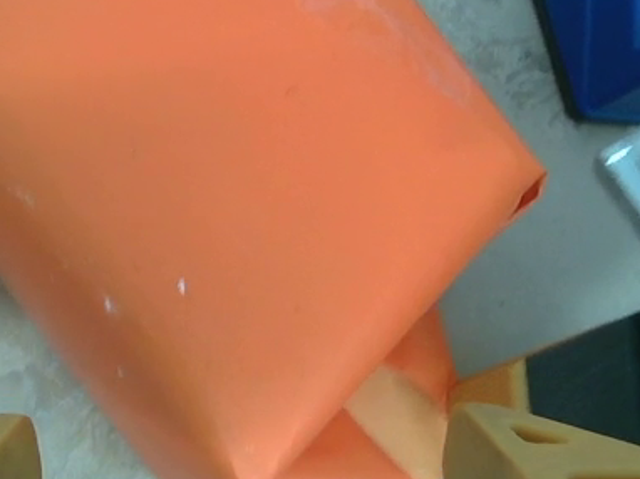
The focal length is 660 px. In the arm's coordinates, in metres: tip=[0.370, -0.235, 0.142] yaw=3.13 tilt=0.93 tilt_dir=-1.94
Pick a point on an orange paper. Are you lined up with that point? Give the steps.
Orange paper: at (116, 17)
Where the gripper would land if lowered vertically: (63, 450)
Error right in the image ≈ -0.013 m, after correcting for the viewing angle (in raw pixels, the point is right of the landing spot)
Error up in the image ≈ 0.102 m
Image right, in the arm's axes = (cos(yaw), sin(yaw)) = (cos(3.13), sin(3.13)) = (-1.000, 0.012)
Image up, in the arm's axes = (-sin(yaw), cos(yaw)) = (-0.012, -1.000)
Move = error right · image right + error up · image up = -0.013 · (-1.000, 0.012) + 0.102 · (-0.012, -1.000) = (0.012, -0.102) m
Goal = tip + move = (0.370, -0.235) + (0.012, -0.102) = (0.382, -0.337) m
Length of the move = √(0.012² + (-0.102)²) = 0.103 m
Lined up (within 0.02 m)? 0.103 ≥ 0.02, so no
